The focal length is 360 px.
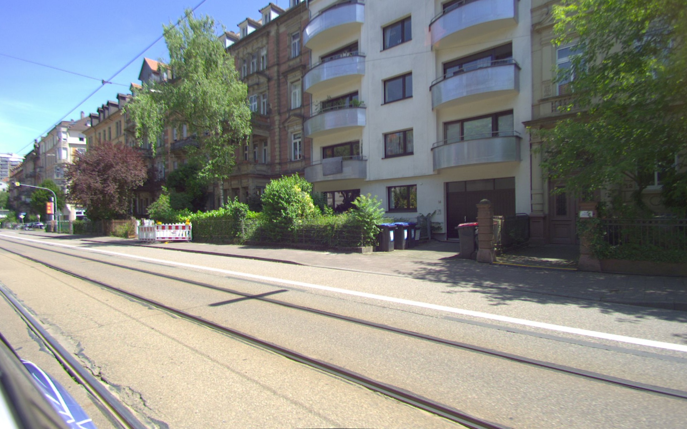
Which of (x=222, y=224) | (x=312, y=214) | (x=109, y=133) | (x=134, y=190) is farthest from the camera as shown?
(x=109, y=133)

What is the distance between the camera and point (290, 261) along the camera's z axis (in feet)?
42.9

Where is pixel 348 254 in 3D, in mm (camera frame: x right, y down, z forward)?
(399, 1546, 13746)

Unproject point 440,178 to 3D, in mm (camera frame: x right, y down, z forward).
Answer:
(4985, -1645, 17440)

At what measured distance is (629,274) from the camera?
824 cm

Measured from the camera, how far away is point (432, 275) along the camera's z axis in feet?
31.4

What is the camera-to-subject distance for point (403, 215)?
18859 mm

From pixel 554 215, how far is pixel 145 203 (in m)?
41.7

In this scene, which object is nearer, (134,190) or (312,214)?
(312,214)

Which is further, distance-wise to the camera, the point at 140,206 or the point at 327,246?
the point at 140,206

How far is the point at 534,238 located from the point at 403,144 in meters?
10.5

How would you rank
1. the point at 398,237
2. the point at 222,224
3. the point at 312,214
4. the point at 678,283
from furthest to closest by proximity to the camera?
the point at 222,224 > the point at 312,214 > the point at 398,237 > the point at 678,283

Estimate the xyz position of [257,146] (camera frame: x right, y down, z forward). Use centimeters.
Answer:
(-621, -496, 2743)

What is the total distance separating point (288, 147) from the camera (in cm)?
2514

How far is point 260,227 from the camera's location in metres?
17.5

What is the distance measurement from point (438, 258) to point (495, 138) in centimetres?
685

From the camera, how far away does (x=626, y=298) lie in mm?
6546

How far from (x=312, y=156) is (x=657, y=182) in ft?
56.0

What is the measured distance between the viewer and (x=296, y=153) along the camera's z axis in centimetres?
2475

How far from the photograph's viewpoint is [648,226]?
8.00m

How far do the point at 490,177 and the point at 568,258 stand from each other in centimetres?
517

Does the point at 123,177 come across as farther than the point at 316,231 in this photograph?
Yes

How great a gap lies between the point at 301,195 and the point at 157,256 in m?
7.28
